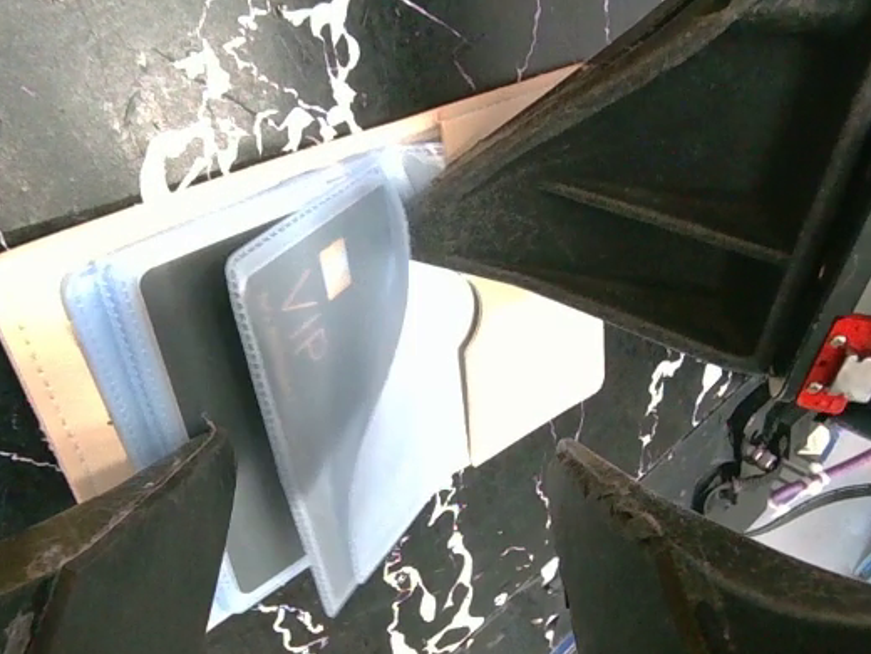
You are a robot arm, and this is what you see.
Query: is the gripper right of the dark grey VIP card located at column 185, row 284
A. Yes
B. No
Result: A
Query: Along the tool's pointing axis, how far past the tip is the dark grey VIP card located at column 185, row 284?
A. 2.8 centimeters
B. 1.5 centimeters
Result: B
